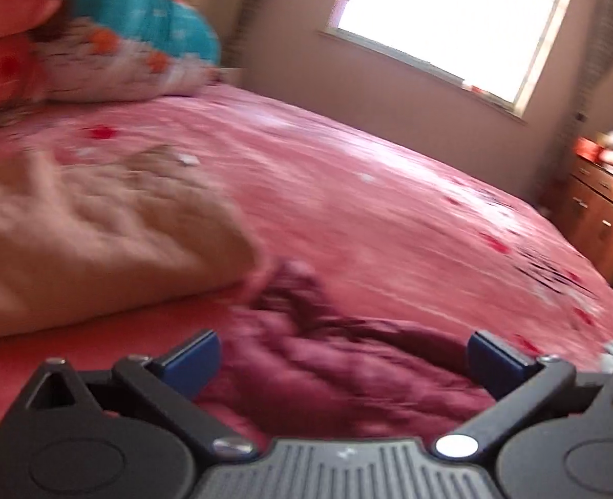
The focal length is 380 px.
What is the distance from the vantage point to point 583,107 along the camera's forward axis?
1849 millimetres

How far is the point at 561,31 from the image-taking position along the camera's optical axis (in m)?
1.766

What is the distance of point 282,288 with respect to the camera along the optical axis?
12.23 inches

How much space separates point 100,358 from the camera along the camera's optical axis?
0.866 feet

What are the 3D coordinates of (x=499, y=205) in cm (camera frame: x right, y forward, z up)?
(63.5, 114.6, 14.7)

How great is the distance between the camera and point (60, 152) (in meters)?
0.504

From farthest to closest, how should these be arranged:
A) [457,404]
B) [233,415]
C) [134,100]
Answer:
[134,100]
[457,404]
[233,415]

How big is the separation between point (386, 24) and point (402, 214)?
1.908 m

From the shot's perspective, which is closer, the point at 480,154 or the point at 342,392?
the point at 342,392

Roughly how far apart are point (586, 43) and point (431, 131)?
130.4 cm

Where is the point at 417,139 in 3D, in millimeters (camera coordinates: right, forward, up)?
(694, 2283, 697)

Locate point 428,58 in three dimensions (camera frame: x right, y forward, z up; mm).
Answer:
(743, 2101, 1202)

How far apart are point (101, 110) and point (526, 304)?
91.4 centimetres

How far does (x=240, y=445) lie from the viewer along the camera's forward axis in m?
0.064

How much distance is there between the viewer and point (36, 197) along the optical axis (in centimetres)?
29.9

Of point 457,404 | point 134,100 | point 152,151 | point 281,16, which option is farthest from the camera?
point 281,16

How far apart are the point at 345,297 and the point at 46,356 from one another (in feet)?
1.066

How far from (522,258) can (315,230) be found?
1.568 feet

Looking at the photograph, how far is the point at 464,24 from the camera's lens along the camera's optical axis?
1.963 metres

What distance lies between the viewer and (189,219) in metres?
0.379

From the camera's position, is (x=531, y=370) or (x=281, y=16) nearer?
(x=531, y=370)

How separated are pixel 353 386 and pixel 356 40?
91.22 inches

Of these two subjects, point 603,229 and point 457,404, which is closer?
point 457,404
